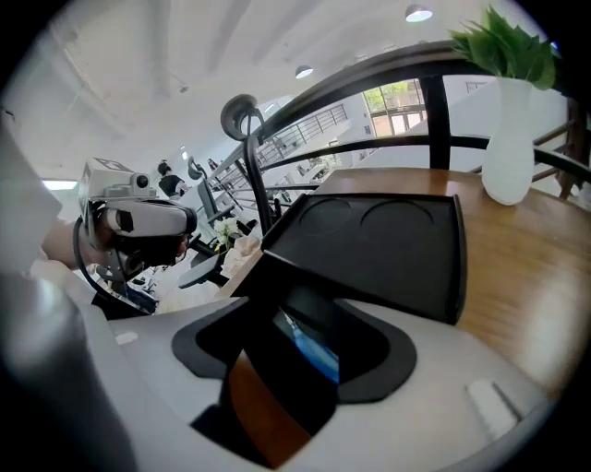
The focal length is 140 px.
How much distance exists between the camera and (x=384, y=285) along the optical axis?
106 mm

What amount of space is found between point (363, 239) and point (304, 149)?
6.326 m

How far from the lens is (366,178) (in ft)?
1.114

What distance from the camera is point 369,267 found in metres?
0.124

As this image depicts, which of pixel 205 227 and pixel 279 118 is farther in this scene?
pixel 205 227

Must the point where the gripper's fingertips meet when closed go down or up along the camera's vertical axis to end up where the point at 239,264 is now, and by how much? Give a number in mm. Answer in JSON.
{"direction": "down", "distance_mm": 128}

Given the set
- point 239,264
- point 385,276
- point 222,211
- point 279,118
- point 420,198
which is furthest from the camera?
point 222,211

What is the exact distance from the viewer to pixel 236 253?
0.822m

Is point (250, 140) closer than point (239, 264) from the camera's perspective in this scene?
Yes

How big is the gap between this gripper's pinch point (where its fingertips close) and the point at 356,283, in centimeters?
6.9

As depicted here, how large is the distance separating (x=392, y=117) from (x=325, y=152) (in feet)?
22.588

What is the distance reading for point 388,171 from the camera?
12.39 inches

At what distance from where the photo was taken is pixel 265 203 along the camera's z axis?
477 millimetres

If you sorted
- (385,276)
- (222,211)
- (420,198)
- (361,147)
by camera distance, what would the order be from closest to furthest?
(385,276) < (420,198) < (361,147) < (222,211)

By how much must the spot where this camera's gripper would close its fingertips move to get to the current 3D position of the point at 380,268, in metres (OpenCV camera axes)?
(0.091, -0.018, 0.011)

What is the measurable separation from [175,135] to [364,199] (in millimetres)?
5602

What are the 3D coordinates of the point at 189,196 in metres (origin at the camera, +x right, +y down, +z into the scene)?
(-1.202, -0.406, 1.402)

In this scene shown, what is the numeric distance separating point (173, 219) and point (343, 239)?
0.178 metres

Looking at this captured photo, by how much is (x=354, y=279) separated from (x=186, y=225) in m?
0.164

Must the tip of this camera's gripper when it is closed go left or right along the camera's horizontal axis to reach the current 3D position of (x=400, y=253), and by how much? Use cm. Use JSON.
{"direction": "right", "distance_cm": 11.3}

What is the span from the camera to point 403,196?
14.9 cm

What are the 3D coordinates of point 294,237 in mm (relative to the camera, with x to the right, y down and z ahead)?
(2, 9, 210)

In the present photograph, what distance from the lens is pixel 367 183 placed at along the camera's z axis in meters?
0.317

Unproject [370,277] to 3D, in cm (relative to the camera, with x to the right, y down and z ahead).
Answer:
(7.3, 4.3, 11.7)

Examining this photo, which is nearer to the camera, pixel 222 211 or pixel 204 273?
pixel 204 273

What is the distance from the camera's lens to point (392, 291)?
99mm

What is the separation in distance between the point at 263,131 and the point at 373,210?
0.647 metres
